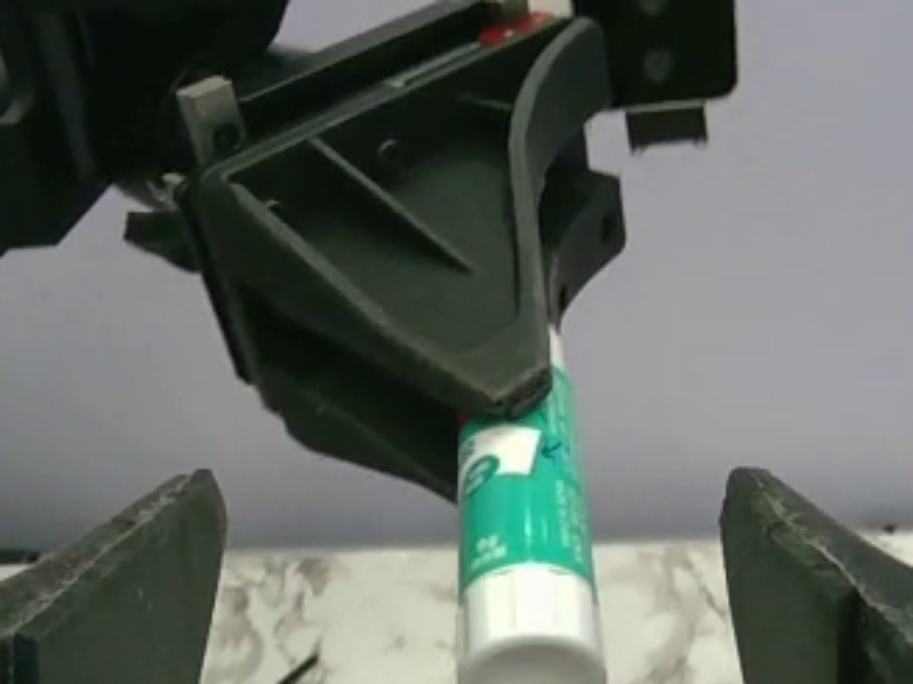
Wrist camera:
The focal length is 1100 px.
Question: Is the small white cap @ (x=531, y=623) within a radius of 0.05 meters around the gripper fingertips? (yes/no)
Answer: Yes.

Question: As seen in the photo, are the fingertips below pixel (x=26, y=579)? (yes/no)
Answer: No.

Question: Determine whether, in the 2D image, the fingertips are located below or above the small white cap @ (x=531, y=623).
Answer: Above.

